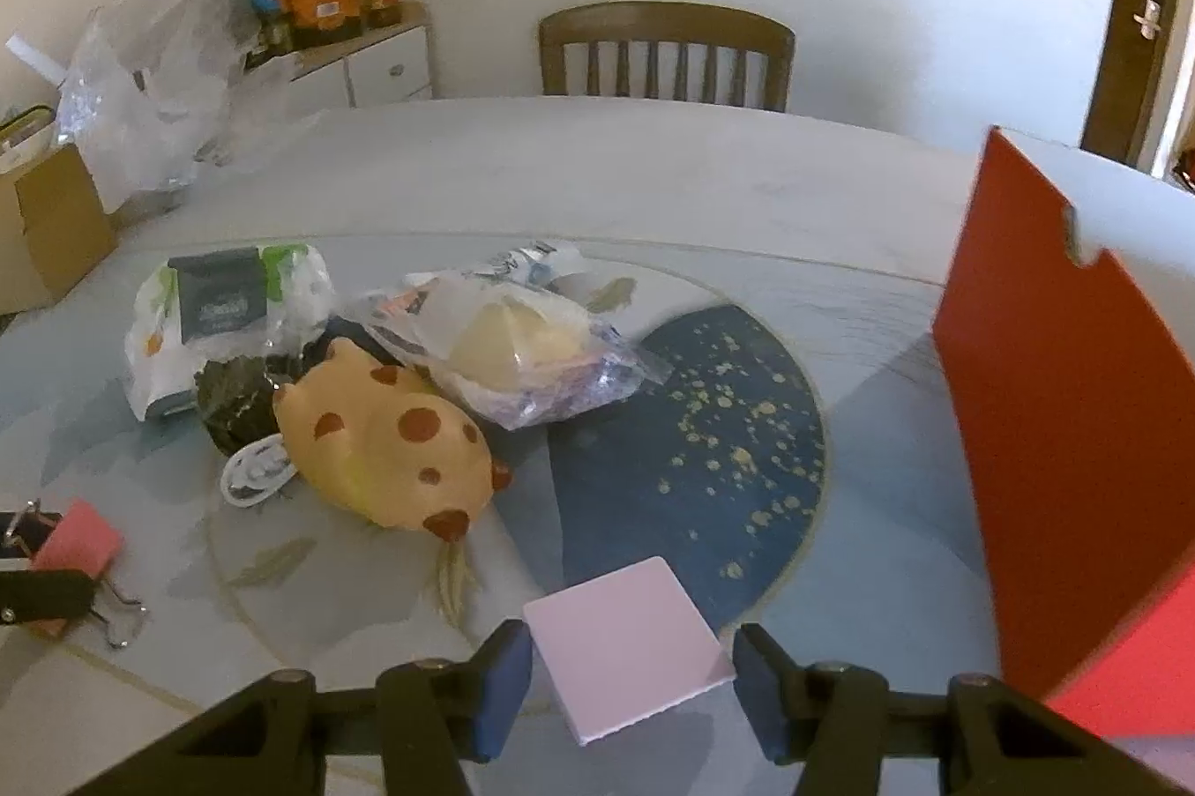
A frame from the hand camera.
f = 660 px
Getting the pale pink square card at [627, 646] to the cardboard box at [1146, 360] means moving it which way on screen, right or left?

Right.

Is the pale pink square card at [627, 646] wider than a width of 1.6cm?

Yep.

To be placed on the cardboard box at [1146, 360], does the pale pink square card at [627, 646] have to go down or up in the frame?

Up.

